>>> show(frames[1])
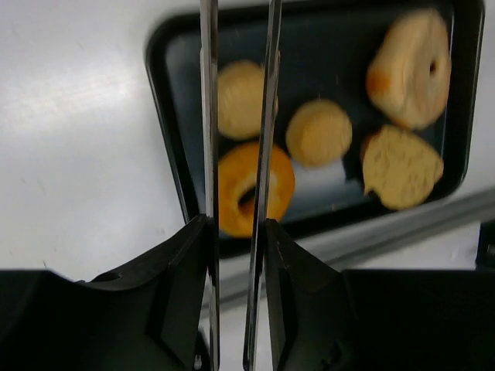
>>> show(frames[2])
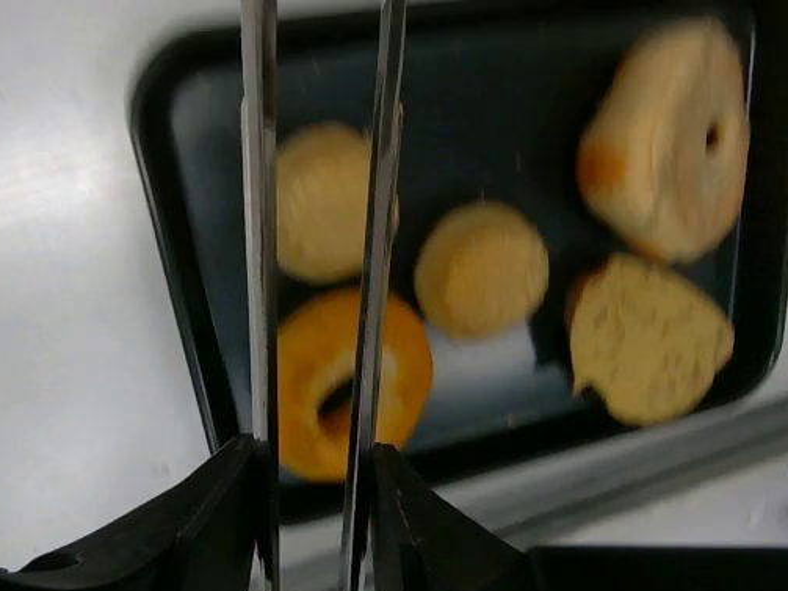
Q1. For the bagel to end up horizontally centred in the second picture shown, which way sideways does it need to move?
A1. Left

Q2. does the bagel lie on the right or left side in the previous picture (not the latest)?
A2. Right

